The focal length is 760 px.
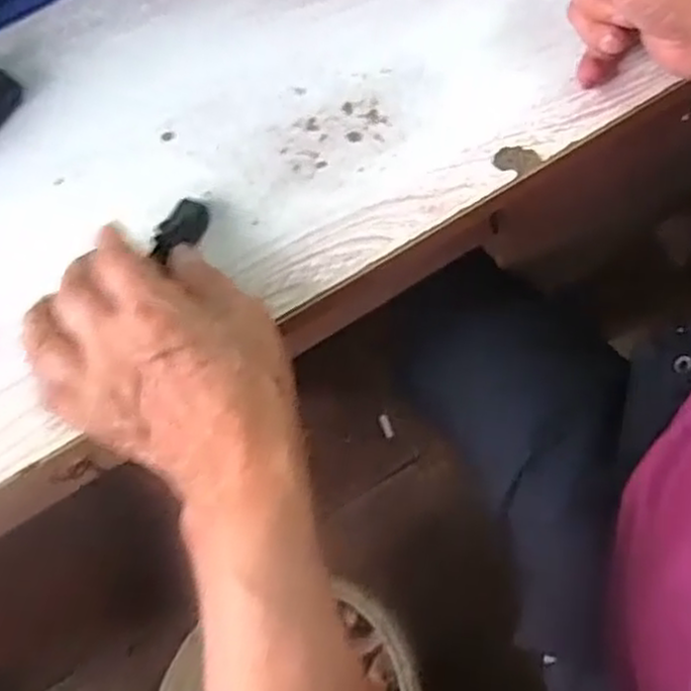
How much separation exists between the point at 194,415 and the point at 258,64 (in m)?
0.222

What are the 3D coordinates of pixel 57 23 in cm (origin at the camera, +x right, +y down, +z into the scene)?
(-18.5, -21.6, 51.3)

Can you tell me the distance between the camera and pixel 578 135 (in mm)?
412

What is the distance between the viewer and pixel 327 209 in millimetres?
438

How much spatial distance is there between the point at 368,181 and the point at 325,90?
6.9 cm

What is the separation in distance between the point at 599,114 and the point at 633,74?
35mm

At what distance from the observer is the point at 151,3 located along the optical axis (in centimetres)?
50.2

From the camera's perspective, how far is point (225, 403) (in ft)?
1.237

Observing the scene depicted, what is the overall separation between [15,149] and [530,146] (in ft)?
1.015

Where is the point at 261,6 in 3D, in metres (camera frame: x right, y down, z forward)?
(-0.054, -0.222, 0.480)

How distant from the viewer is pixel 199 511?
0.385m

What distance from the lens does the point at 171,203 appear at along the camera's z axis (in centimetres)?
46.1

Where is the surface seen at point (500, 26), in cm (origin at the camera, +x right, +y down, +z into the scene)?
(9.6, -20.0, 43.9)

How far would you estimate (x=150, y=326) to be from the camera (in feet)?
1.262

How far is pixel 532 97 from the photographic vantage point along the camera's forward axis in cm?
42.3

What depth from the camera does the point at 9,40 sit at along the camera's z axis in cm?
51.0
